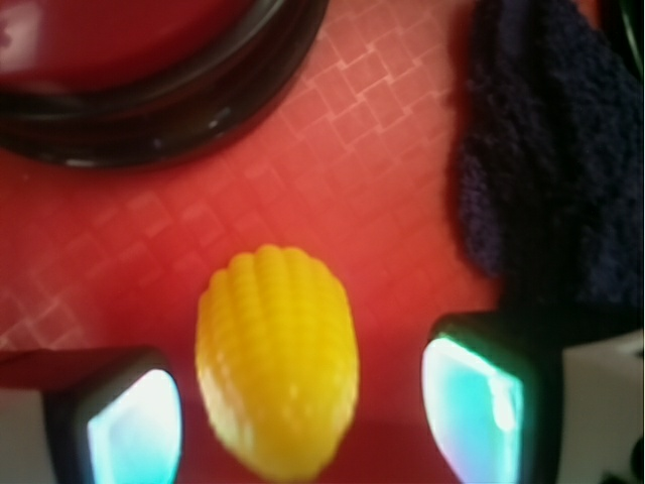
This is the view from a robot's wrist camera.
deeper of pixel 549,35 and pixel 380,453: pixel 380,453
depth excess of pixel 502,141 over pixel 136,105 (centimetres): 2.1
pixel 422,280 range from camera (centimetres): 8.2
depth to pixel 280,85 (centimetres): 6.4
pixel 328,265 distance from lens (centimetres): 7.8
